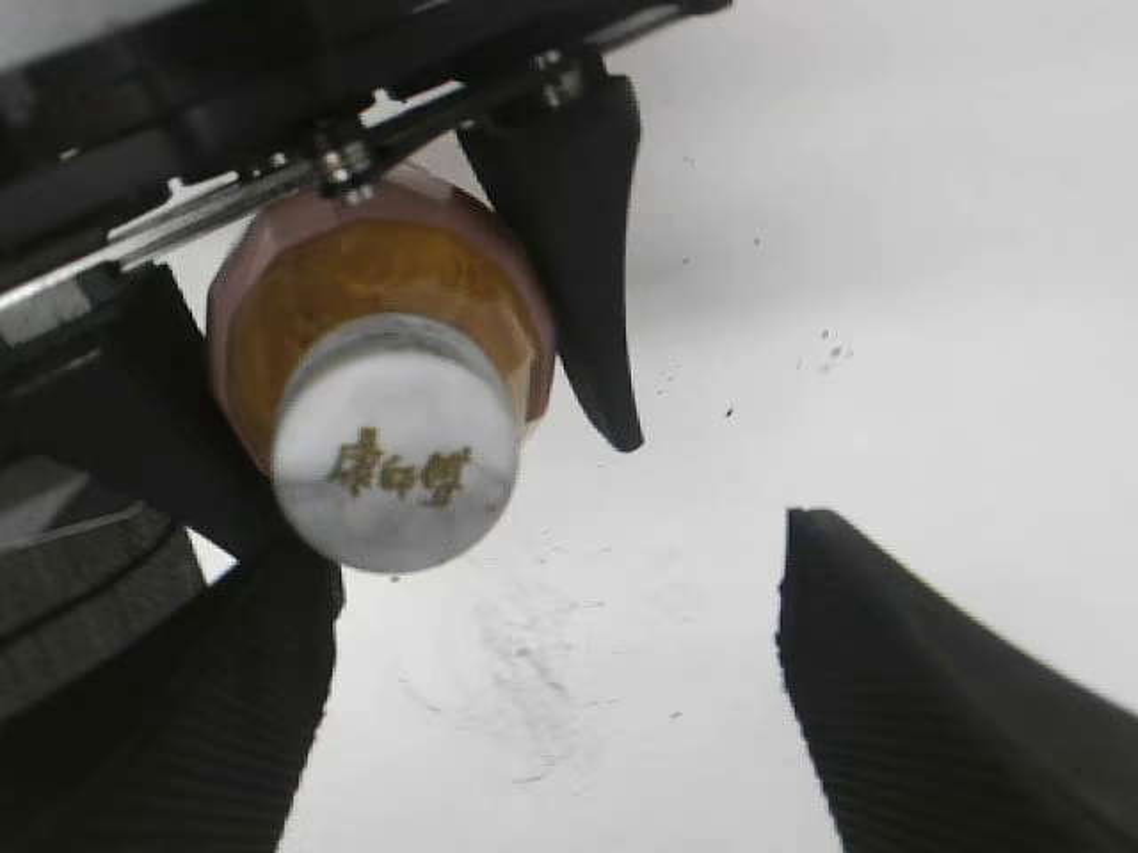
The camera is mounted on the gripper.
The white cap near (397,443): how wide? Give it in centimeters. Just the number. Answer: 2.8
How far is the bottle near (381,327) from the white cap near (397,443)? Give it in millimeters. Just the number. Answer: 15
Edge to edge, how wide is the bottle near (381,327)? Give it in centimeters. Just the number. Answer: 5.5
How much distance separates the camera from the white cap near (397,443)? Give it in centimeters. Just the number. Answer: 10.3
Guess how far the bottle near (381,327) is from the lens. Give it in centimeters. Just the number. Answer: 10.8
